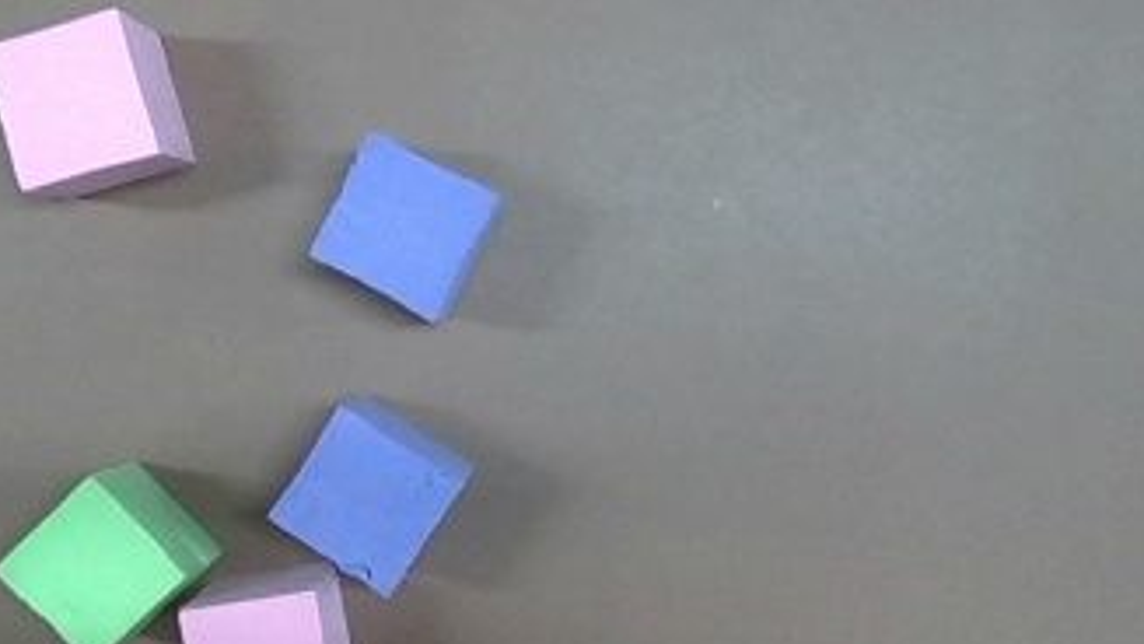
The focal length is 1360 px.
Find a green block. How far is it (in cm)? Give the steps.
Location: (106, 565)
Opposite edges: (46, 621), (173, 501)
Apparent span = √((173 − 46)² + (621 − 501)²) = 175 px
Actual span ≈ 7.4 cm
Distance from the camera = focal length × actual span / apparent span = 1360 × 7.4 / 175 = 57.5 cm
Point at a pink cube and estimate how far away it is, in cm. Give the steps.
Location: (82, 85)
Opposite edges: (64, 21), (109, 187)
Apparent span = √((109 − 64)² + (187 − 21)²) = 172 px
Actual span ≈ 6.7 cm
Distance from the camera = focal length × actual span / apparent span = 1360 × 6.7 / 172 = 53.0 cm
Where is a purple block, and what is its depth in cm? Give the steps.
Location: (411, 218)
Opposite edges: (341, 195), (475, 262)
Apparent span = √((475 − 341)² + (262 − 195)²) = 150 px
Actual span ≈ 6.2 cm
Distance from the camera = focal length × actual span / apparent span = 1360 × 6.2 / 150 = 56.2 cm
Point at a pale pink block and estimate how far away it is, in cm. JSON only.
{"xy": [271, 638], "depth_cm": 57.2}
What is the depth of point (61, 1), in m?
0.604
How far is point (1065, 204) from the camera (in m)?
0.606
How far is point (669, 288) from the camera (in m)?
0.614
